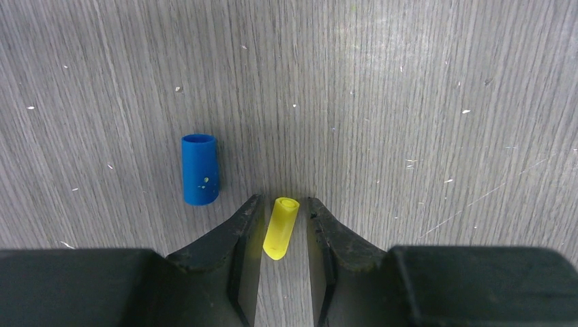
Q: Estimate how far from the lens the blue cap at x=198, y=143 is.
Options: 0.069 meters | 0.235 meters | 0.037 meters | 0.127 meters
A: 0.127 meters
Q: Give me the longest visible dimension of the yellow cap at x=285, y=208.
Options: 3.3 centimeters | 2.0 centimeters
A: 3.3 centimeters
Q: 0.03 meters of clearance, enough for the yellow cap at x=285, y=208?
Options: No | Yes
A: Yes
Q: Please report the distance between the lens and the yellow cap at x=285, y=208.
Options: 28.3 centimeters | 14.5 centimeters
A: 14.5 centimeters
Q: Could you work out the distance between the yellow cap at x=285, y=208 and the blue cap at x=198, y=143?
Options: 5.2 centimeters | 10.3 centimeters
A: 5.2 centimeters
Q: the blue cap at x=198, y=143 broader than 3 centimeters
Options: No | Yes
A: No
